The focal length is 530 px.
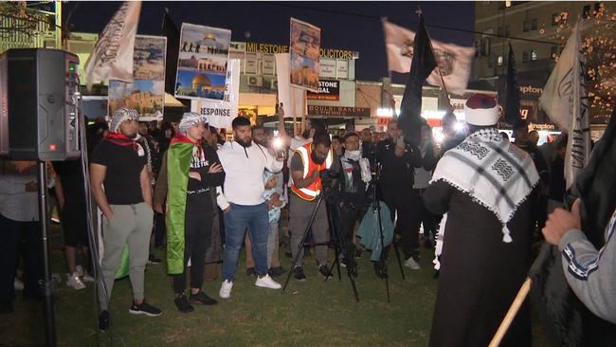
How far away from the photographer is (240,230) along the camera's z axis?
6824mm

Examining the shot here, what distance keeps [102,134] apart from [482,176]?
5.97 m

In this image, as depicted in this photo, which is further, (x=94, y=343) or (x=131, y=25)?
(x=131, y=25)

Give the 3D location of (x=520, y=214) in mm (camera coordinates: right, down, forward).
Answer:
(1568, 304, 3916)

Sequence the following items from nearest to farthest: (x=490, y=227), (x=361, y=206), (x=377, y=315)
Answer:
(x=490, y=227) → (x=377, y=315) → (x=361, y=206)

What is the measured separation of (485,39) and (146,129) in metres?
67.1

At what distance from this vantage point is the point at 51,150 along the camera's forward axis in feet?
13.0

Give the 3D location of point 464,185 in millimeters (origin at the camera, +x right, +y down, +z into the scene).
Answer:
(1136, 86, 3848)

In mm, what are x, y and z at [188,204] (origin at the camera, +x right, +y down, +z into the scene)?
(-1385, 356, 6137)

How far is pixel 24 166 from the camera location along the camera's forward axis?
6.16 metres

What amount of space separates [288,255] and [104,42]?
4.63 m

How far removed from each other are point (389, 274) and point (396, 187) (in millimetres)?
1411

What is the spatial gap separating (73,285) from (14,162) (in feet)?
6.35

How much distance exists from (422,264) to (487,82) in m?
41.3

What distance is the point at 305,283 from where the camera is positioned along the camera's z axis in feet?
25.1

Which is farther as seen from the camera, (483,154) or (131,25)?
(131,25)

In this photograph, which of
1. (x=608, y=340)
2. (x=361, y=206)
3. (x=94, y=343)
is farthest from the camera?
(x=361, y=206)

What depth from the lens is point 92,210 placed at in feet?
17.7

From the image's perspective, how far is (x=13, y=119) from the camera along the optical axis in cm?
396

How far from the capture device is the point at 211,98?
930cm

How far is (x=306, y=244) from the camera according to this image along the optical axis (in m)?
7.98

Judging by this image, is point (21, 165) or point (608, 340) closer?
point (608, 340)

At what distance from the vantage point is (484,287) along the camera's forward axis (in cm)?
388
